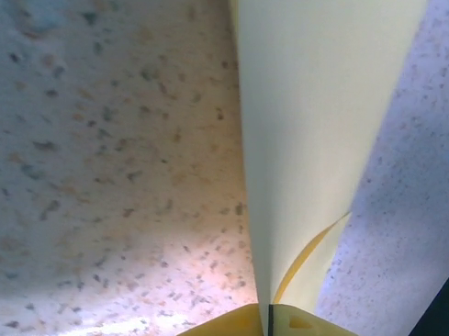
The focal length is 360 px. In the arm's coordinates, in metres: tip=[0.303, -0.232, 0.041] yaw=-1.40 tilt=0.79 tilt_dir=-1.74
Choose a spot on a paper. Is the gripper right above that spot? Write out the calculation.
Paper: pixel (320, 110)
Spot straight below the gripper: (199, 255)
Gap right in the picture ≈ 0.049 m
Gap up in the picture ≈ 0.032 m
Picture right, in the arm's axes = (cos(yaw), sin(yaw)) = (cos(-1.40), sin(-1.40)) = (0.170, -0.985)
Picture up, in the arm's axes = (-sin(yaw), cos(yaw)) = (0.985, 0.170)
Move = gap right × picture right + gap up × picture up = 0.049 × (0.170, -0.985) + 0.032 × (0.985, 0.170) = (0.040, -0.043) m
New position = tip + move = (0.303, -0.232) + (0.040, -0.043) = (0.343, -0.275) m
Distance to move = √(0.040² + (-0.043)²) = 0.059 m
Lined up (within 0.02 m)? 0.059 ≥ 0.02, so no
